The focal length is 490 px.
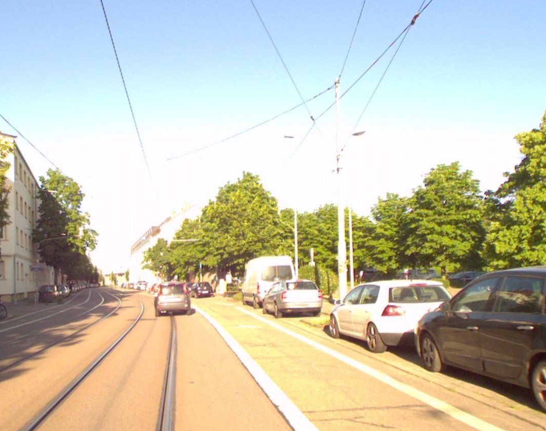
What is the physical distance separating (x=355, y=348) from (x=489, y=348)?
436 cm

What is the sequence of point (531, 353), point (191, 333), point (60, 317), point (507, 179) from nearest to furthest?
point (531, 353)
point (191, 333)
point (60, 317)
point (507, 179)

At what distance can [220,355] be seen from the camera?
9.77m

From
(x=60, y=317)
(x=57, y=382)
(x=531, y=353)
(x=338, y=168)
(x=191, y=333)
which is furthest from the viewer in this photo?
(x=338, y=168)

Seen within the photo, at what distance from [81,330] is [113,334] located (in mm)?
2192

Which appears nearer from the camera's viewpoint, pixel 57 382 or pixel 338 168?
pixel 57 382

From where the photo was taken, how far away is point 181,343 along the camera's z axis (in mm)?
11710

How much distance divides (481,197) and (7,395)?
2002 inches

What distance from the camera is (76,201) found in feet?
174

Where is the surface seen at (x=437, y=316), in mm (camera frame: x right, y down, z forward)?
(2469, 1611, 8381)

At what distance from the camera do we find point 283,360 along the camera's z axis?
929 centimetres

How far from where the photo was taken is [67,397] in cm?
608

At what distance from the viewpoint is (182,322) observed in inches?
699

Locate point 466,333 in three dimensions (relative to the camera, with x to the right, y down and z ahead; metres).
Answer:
(2.60, 1.68, 7.51)

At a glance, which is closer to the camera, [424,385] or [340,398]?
[340,398]

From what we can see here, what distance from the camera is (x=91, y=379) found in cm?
729

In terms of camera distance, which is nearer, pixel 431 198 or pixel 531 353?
pixel 531 353

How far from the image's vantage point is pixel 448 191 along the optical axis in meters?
49.7

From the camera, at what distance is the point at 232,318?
62.1 ft

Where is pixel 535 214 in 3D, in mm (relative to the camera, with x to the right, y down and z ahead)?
(18342, 315, 41259)

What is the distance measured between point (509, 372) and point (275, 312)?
43.6ft

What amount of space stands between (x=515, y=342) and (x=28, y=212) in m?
52.7

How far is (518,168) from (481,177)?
7.40m
